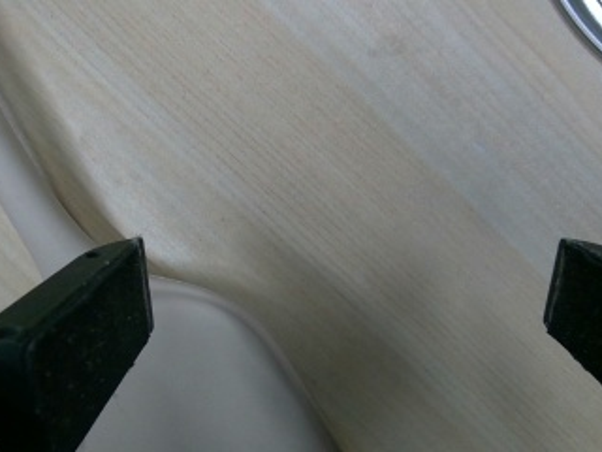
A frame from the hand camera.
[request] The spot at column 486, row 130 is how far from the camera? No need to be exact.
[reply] 128 millimeters
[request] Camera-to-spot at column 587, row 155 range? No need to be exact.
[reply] 127 millimeters
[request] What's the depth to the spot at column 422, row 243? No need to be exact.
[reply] 130 millimeters
